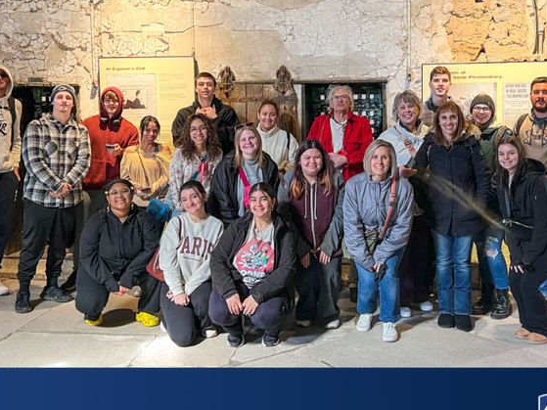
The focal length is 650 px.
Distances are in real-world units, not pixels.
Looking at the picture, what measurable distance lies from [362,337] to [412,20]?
3.18 meters

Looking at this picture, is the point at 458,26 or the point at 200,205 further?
the point at 458,26

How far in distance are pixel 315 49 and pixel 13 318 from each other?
361cm

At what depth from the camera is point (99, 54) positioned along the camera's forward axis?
6.56 meters

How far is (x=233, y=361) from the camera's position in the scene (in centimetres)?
422

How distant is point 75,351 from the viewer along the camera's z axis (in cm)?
450

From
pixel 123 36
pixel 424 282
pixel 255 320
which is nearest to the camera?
pixel 255 320

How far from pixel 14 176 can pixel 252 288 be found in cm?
279

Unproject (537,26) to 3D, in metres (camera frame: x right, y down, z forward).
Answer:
(2.46, -1.66, 5.91)

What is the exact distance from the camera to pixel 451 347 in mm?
4348

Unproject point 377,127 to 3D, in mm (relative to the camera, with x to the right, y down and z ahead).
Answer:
(1030, -768, 6378)

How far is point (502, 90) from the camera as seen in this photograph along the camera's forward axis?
5.91m

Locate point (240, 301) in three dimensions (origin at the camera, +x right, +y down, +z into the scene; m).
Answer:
(-0.22, 0.65, 4.38)

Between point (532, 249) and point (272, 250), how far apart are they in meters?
1.78

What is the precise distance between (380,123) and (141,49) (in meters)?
2.49

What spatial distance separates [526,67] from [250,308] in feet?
11.5

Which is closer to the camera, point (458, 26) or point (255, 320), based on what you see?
point (255, 320)

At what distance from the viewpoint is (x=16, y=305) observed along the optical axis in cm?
552

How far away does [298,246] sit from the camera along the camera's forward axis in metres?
4.67

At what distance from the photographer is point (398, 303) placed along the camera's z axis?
15.1 ft

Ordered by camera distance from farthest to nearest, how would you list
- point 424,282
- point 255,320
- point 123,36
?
point 123,36 → point 424,282 → point 255,320

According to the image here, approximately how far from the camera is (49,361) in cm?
432

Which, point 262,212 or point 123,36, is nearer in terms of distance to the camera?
point 262,212
